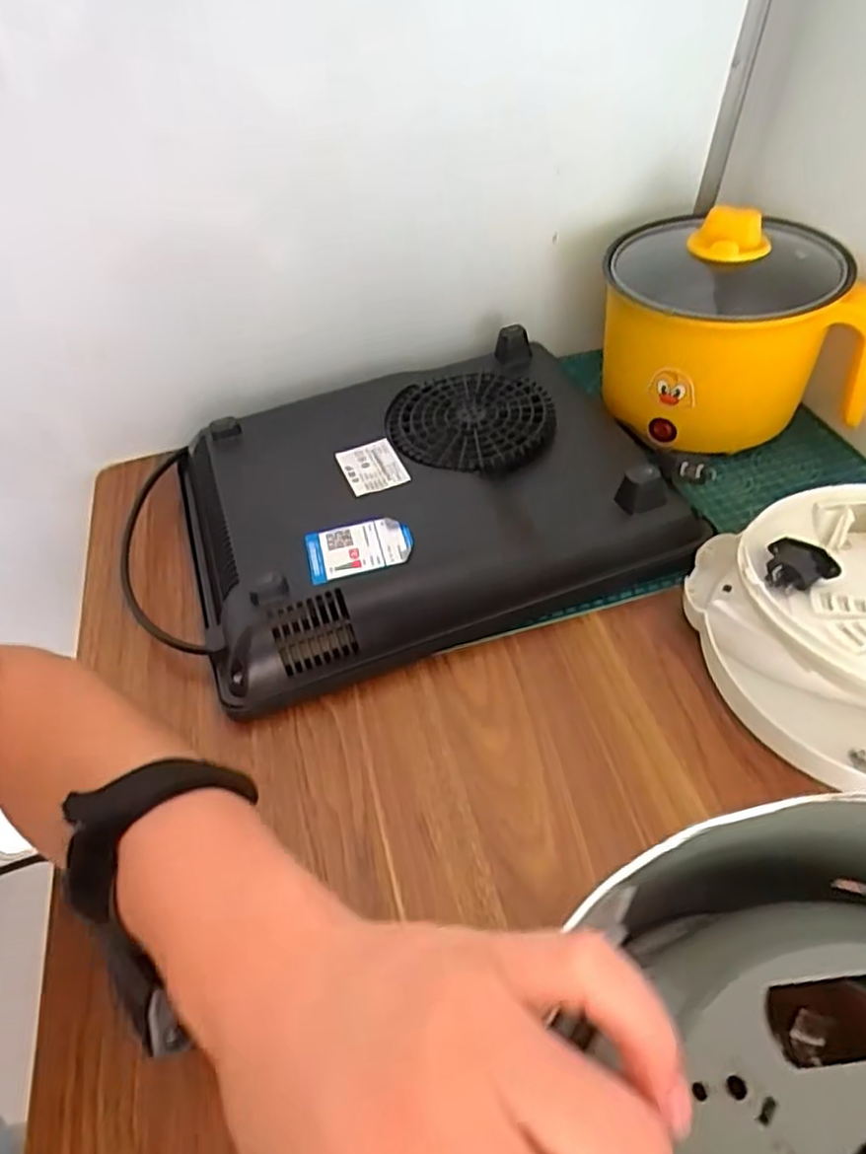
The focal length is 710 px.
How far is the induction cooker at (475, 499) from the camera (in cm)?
52.7
